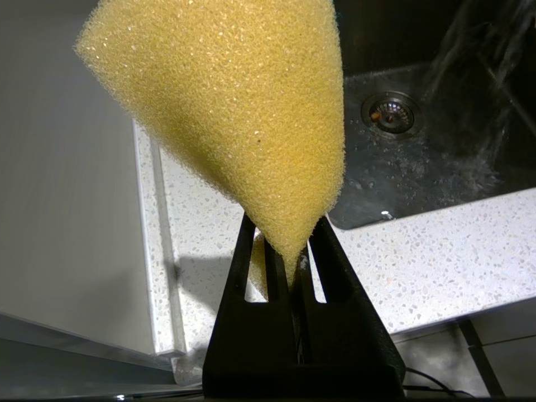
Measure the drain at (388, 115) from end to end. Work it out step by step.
Real size ≈ 11.9 cm
Edge pixels: (362, 119), (421, 112)
Size in pixels = √((421 − 362)² + (119 − 112)²) = 59 px
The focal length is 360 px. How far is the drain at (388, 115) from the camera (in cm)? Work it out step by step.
Depth = focal length × real size ÷ size in pixels = 360 × 11.9 ÷ 59 = 72.6 cm
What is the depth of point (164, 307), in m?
0.289
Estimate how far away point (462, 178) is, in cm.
61.1
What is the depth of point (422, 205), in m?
0.591
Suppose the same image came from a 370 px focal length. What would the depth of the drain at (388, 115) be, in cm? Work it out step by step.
Depth = focal length × real size ÷ size in pixels = 370 × 11.9 ÷ 59 = 74.6 cm
